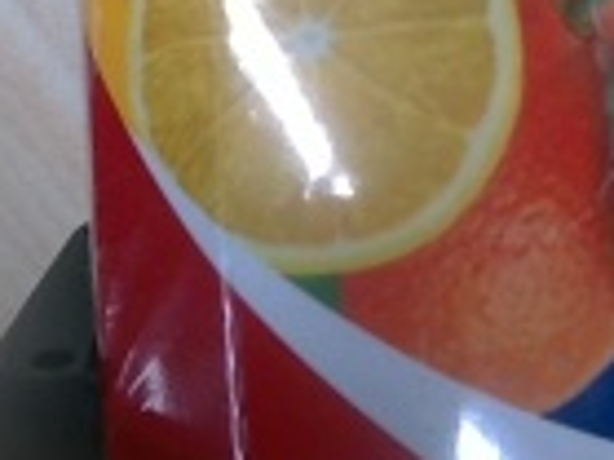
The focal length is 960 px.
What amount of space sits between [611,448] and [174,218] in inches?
1.44

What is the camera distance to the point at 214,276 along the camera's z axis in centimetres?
7.2

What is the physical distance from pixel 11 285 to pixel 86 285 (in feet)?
0.13

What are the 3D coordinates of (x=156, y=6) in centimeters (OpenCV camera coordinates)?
(-1.2, -1.8, 7.5)

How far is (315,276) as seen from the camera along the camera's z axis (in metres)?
0.07

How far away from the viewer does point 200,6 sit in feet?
0.25

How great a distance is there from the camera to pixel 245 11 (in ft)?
0.24

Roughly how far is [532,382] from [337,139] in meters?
0.02

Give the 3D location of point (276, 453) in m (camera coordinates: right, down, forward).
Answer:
(-0.002, 0.016, 0.070)

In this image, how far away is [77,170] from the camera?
124mm

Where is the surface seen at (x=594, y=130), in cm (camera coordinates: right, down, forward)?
(2.2, -0.8, 7.2)

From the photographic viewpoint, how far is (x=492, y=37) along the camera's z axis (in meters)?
0.07

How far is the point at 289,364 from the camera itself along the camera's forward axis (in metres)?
0.07

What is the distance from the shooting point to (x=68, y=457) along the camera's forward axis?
0.247ft

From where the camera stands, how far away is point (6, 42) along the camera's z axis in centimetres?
12.7

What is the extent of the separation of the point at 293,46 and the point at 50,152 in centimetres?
6.0
